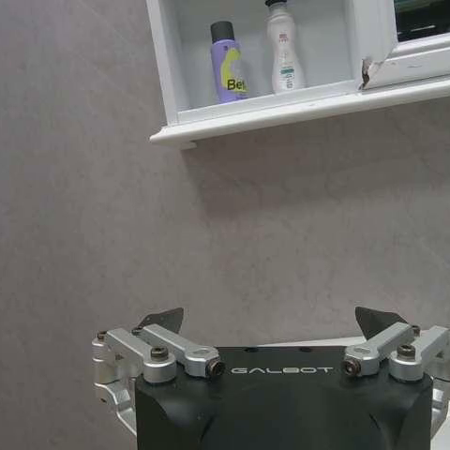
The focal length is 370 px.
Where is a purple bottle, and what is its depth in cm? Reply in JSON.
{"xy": [232, 86], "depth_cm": 53.5}
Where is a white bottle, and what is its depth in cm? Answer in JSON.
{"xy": [288, 74], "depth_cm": 53.9}
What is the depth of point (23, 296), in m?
0.721
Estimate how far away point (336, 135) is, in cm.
59.6
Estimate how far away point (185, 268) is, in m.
0.665
